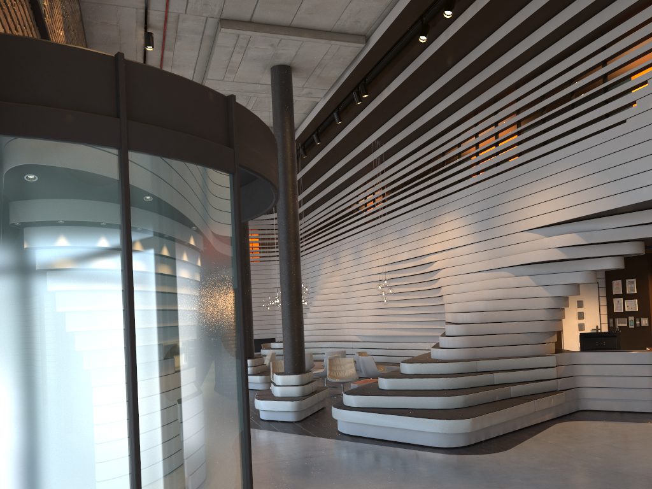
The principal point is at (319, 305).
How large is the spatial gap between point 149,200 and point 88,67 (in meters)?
0.56

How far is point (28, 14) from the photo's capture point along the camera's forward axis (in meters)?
3.63

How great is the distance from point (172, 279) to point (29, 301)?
1.87ft

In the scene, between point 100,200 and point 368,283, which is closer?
point 100,200

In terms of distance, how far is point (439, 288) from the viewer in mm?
12076

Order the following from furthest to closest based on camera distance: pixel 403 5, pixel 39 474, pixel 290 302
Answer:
pixel 290 302, pixel 403 5, pixel 39 474

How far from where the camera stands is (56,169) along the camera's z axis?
216 centimetres

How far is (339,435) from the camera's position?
783 centimetres

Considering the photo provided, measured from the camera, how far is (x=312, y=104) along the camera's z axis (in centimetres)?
1187

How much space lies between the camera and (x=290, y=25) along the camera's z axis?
8.60m

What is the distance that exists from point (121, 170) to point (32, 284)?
22.7 inches

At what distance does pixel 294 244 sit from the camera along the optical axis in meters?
9.58

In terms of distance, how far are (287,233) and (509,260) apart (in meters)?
3.71

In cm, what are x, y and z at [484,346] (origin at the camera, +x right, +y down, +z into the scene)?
(259, 65, 881)

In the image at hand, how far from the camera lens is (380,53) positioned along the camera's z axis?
9.25 m

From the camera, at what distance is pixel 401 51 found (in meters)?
9.50

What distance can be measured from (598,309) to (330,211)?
366 inches

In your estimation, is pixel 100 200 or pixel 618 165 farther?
pixel 618 165

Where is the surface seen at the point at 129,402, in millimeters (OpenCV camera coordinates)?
(-771, 393, 2279)

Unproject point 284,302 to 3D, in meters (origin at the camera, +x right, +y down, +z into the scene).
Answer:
(-0.60, -0.05, 9.58)

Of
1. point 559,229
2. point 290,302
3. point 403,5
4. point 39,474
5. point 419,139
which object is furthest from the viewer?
point 419,139

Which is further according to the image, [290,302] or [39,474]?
[290,302]

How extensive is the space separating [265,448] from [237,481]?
4.63 m
